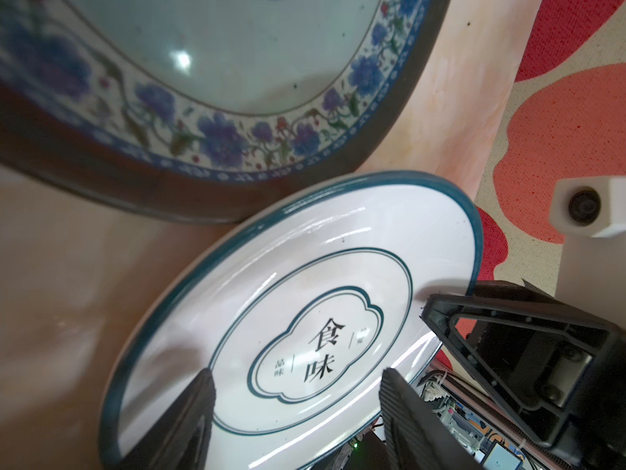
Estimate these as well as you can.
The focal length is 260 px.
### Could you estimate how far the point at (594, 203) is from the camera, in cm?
15.5 centimetres.

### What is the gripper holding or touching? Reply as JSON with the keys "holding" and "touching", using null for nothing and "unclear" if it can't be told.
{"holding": "unclear", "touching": "unclear"}

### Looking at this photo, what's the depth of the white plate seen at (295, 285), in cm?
10.9 centimetres.

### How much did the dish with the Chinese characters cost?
I can't tell from the photo how much it cost.

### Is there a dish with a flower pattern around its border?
Yes, there is.

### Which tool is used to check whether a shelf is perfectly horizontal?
A spirit level

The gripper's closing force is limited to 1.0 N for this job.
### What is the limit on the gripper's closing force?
The closing force is limited to 1.0 N.

